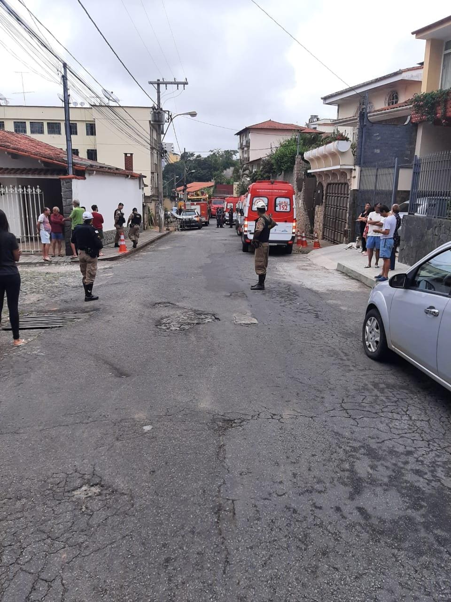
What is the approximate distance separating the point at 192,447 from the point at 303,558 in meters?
1.34

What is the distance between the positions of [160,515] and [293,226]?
1494 centimetres

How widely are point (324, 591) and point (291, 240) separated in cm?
1545

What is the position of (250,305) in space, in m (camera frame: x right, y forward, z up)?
(0.46, 8.77, -0.09)

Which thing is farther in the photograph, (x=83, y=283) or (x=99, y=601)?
(x=83, y=283)

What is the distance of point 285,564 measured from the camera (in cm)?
254

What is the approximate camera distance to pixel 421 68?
2238 centimetres

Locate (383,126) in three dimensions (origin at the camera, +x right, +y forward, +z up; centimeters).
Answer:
(613, 1822, 675)

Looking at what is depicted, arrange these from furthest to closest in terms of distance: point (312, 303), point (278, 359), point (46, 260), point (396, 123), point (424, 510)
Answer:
point (396, 123), point (46, 260), point (312, 303), point (278, 359), point (424, 510)

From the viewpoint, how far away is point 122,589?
238cm

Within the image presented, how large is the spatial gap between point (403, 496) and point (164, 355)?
3502mm

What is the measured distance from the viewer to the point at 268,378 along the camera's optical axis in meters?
5.20

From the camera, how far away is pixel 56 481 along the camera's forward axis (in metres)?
3.29

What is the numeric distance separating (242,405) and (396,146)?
16914 mm

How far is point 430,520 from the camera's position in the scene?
2.90 m

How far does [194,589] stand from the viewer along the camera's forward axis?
2375mm

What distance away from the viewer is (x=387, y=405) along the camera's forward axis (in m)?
4.55

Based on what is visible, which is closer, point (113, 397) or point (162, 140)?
point (113, 397)

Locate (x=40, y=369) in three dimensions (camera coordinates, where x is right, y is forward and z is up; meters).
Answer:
(-2.19, 5.55, -0.81)

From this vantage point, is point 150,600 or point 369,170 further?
point 369,170

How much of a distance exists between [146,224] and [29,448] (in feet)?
103

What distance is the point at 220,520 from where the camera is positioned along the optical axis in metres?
2.87

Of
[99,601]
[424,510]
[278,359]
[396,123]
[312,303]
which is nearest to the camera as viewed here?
[99,601]
